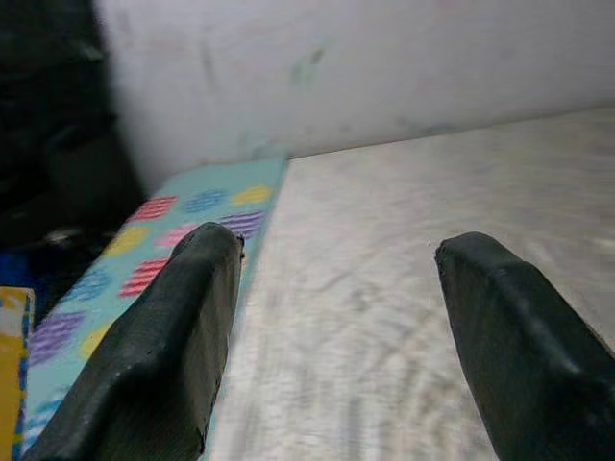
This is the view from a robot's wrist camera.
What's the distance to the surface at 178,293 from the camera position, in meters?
0.067 meters
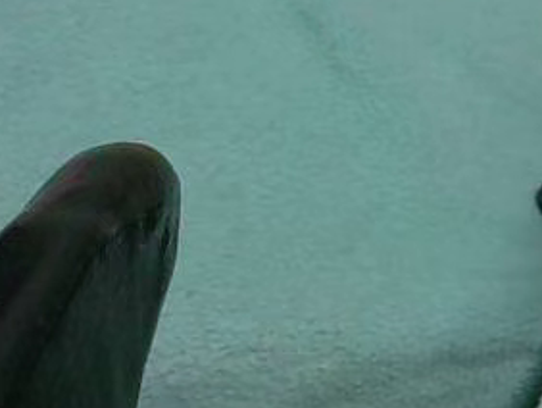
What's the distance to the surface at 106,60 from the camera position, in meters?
0.233 meters
